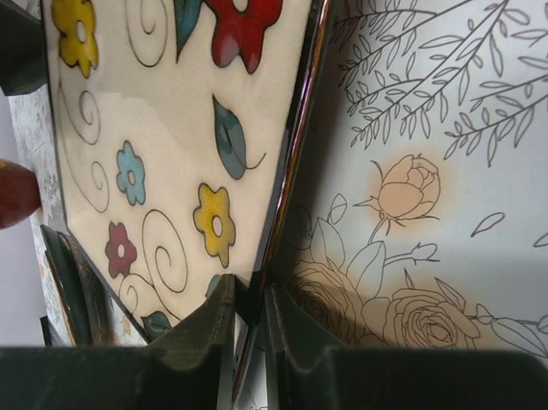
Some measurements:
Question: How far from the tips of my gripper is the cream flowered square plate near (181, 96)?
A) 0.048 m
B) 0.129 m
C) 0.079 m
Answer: C

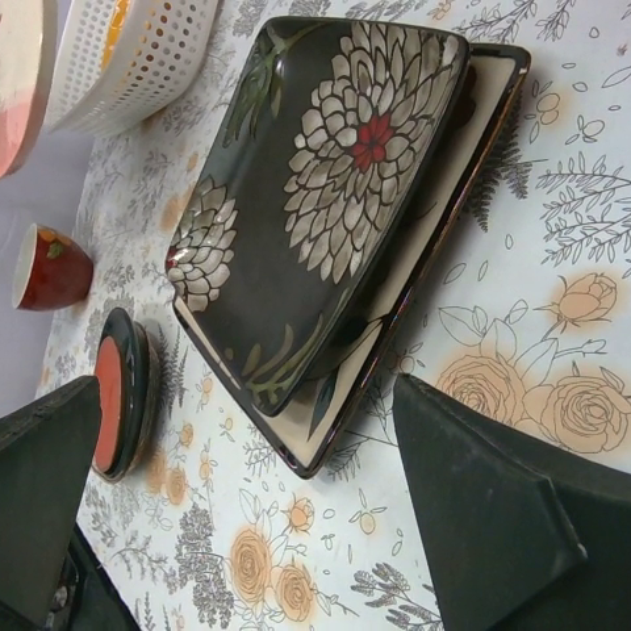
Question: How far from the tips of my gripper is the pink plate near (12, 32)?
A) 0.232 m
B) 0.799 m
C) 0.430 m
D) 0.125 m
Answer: C

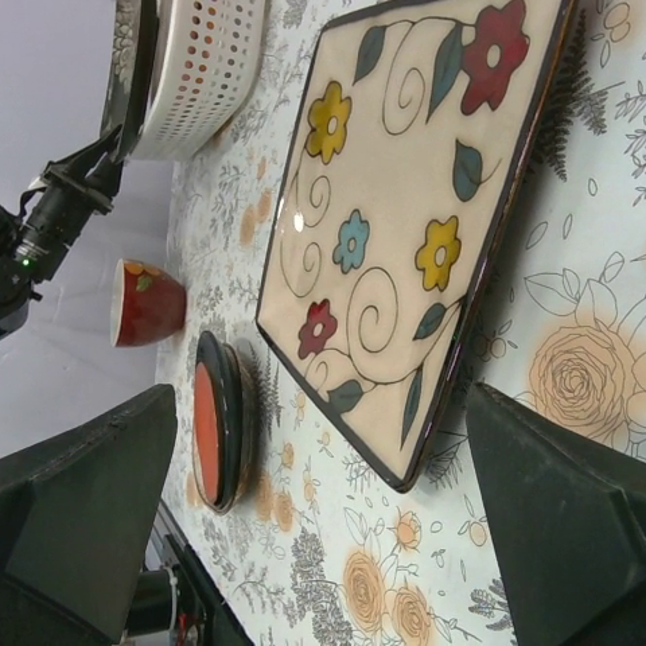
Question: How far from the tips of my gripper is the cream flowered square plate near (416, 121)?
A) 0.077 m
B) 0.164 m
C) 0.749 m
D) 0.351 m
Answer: B

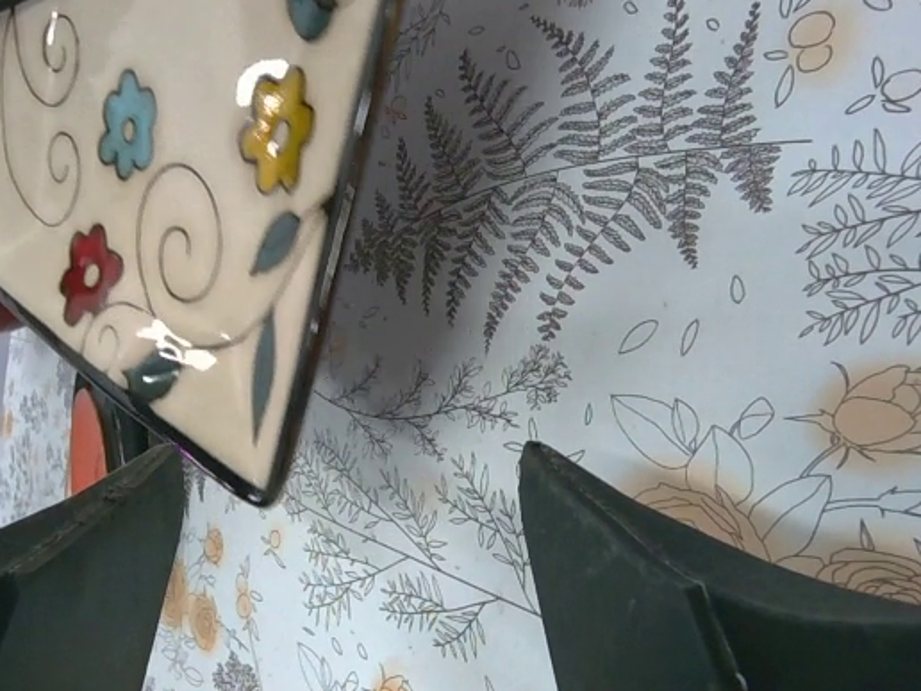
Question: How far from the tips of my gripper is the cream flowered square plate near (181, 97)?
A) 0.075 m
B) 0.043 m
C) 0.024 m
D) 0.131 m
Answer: D

